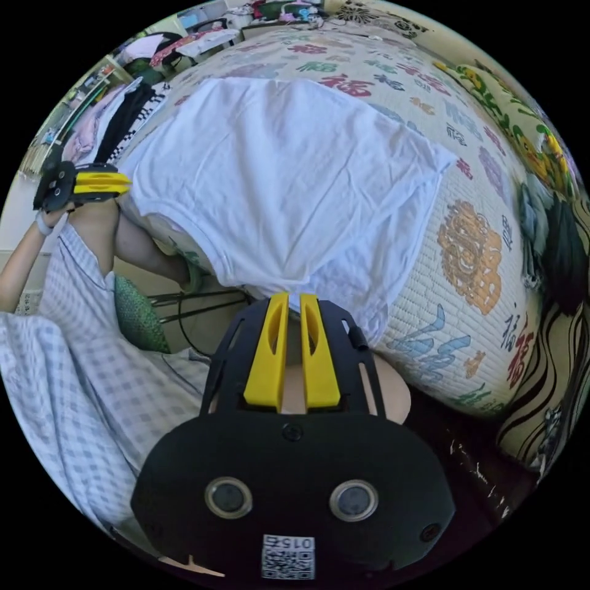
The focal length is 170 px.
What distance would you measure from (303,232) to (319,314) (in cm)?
14.5

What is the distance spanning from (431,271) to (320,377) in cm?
24.3

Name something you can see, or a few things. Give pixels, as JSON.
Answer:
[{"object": "bed", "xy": [478, 258]}]

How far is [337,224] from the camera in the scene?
0.665ft

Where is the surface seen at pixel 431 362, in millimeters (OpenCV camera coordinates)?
(231, 107, 220)

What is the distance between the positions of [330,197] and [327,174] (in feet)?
0.124

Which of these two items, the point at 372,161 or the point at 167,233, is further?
the point at 167,233

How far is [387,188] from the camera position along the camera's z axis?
199mm

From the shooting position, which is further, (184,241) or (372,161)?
(184,241)

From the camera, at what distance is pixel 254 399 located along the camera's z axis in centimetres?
5.8

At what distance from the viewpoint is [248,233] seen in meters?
0.222

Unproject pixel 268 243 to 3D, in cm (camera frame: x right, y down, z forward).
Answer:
(-3.2, -7.2, 21.9)

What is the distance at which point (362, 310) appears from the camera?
0.208m

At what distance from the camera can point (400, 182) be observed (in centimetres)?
19.7

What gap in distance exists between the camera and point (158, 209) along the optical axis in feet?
0.771

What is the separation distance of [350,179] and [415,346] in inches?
10.21

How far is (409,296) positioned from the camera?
0.204m

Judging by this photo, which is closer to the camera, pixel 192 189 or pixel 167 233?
pixel 192 189
